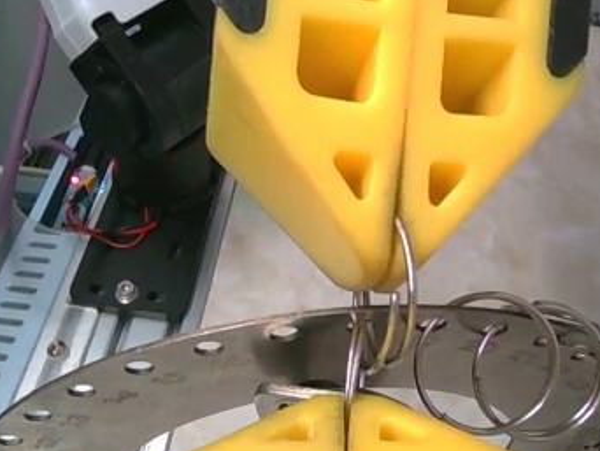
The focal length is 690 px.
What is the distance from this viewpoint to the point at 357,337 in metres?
0.116

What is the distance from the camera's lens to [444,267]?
17.78 inches

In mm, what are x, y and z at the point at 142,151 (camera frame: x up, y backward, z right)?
(41, -384, -86)

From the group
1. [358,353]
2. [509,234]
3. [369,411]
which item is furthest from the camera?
[509,234]

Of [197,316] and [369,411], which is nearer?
[369,411]

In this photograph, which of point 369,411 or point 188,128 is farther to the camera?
point 188,128

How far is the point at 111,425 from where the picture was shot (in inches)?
5.60

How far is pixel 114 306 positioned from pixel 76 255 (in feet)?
0.166

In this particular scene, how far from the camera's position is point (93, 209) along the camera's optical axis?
1.533 ft

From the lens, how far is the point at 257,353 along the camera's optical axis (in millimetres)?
125

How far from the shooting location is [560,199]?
488 mm

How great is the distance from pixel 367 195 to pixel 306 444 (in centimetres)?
3.1

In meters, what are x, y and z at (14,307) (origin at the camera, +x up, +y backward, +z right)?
(-0.048, -0.426, -0.169)

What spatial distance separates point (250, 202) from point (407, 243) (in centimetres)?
39.2

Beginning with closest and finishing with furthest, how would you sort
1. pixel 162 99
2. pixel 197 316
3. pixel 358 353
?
pixel 358 353 → pixel 162 99 → pixel 197 316

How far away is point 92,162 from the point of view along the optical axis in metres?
0.493

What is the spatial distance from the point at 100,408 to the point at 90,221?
341mm

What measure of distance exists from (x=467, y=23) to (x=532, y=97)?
0.045ft

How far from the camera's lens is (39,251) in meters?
0.450

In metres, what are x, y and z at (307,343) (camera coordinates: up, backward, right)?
(-0.020, -0.123, 0.002)

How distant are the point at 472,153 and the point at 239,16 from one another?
35 mm

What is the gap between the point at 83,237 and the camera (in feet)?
1.497

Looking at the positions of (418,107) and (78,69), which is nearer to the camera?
(418,107)
